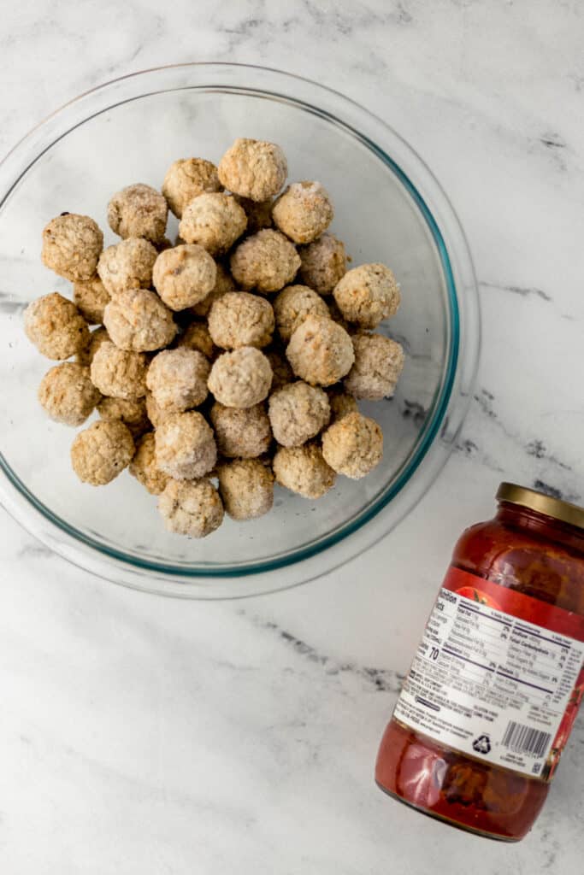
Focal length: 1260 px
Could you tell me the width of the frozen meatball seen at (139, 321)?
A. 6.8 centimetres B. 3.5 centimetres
B.
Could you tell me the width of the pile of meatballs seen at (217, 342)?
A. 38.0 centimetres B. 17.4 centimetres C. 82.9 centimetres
B.
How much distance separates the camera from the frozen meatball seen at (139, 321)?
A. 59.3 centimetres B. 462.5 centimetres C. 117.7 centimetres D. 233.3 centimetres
A.
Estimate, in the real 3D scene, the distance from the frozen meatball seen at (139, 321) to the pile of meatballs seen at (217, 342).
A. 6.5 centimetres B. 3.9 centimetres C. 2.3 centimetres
B.
